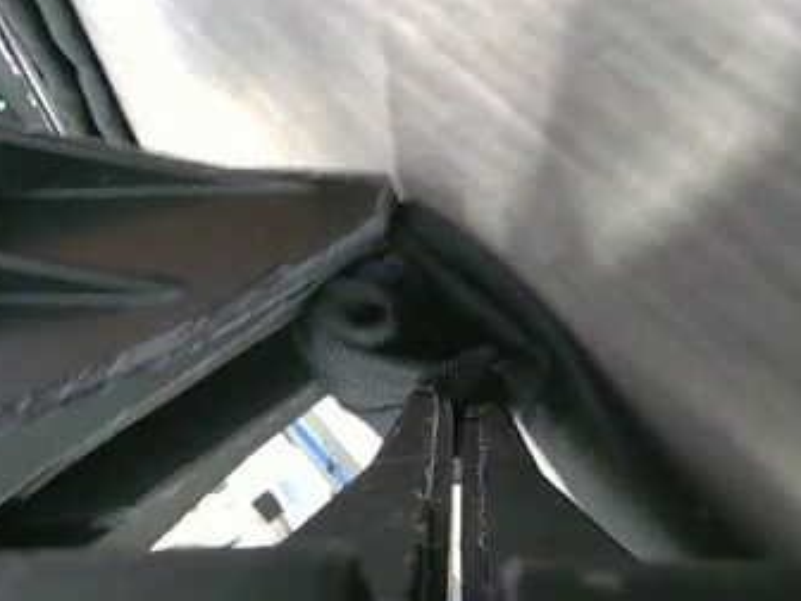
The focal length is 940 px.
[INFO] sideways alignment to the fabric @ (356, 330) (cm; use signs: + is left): 1.7
